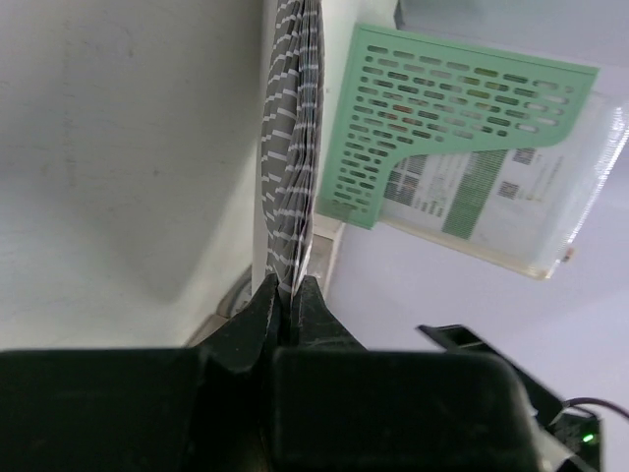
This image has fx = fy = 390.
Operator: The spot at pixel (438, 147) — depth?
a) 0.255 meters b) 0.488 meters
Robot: b) 0.488 meters
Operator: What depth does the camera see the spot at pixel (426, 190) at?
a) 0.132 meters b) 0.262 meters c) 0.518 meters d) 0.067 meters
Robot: c) 0.518 meters
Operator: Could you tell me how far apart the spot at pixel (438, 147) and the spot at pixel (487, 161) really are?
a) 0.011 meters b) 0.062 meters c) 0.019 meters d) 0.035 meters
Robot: b) 0.062 meters
